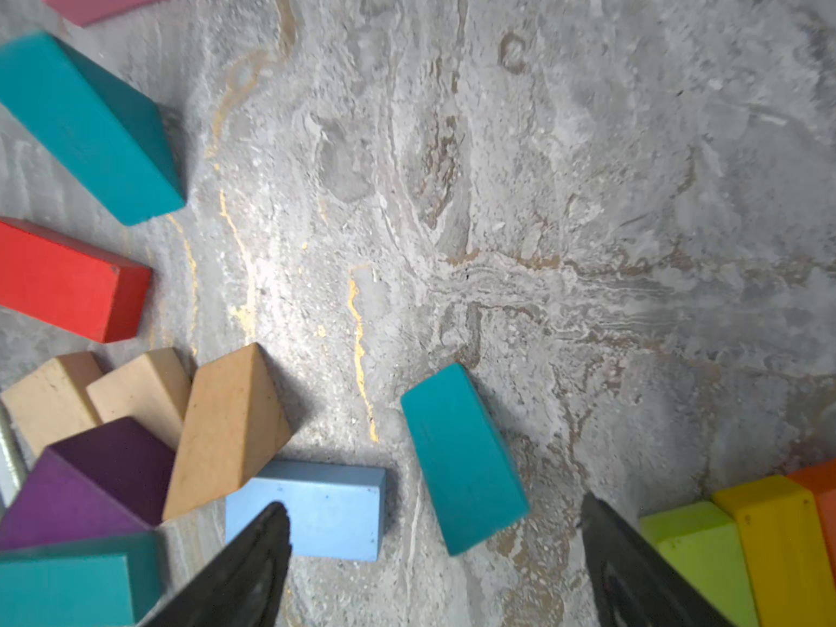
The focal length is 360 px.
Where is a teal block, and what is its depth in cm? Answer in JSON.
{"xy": [95, 122], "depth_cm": 12.3}
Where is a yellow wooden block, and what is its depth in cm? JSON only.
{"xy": [773, 507], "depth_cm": 13.4}
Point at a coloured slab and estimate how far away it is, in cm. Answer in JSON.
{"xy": [333, 498], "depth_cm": 13.7}
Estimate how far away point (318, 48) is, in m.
0.14
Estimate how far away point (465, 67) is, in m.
0.14
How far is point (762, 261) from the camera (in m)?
0.14
